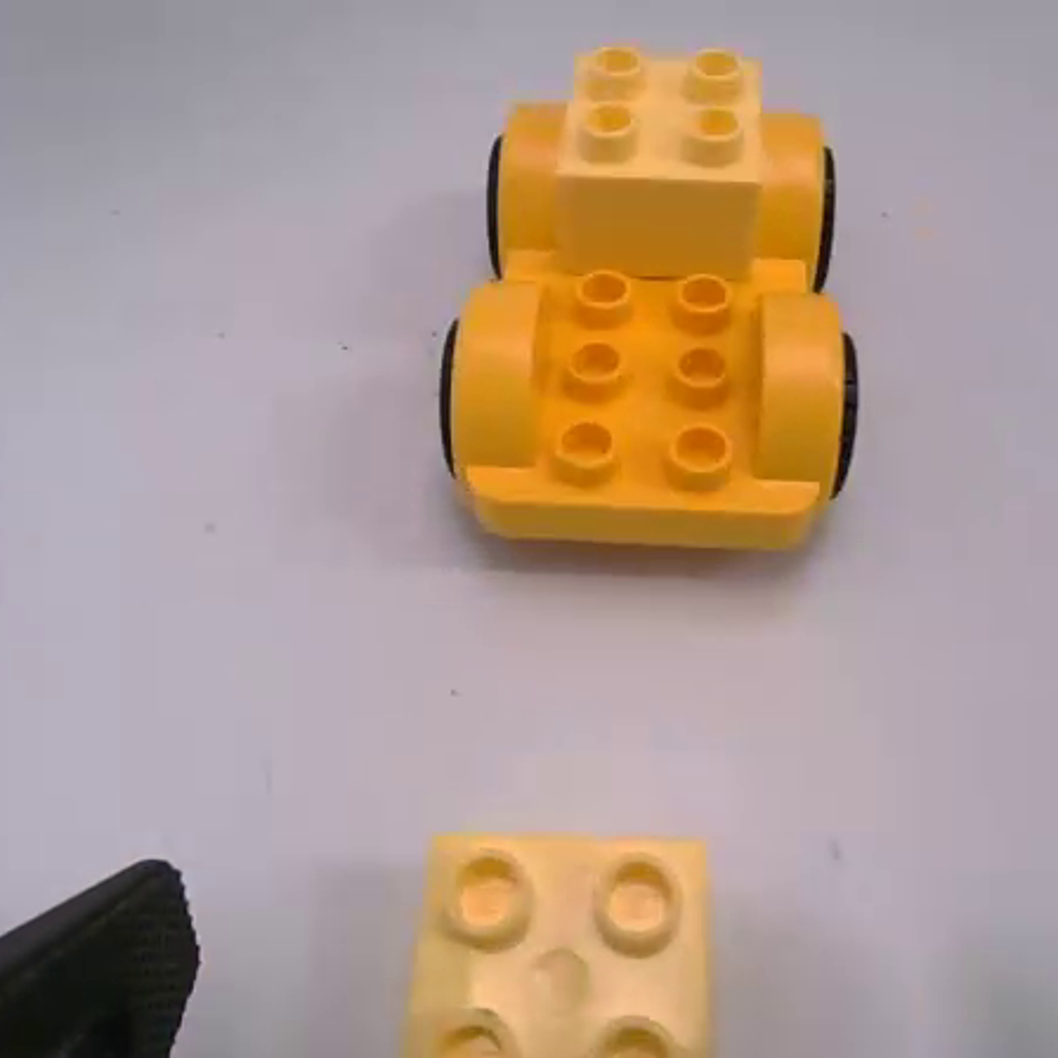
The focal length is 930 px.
**Question:** How wide is the light yellow block at pixel (x=662, y=142), so I know how far to open the claw (centimeters)?
**Answer:** Approx. 3.1cm.

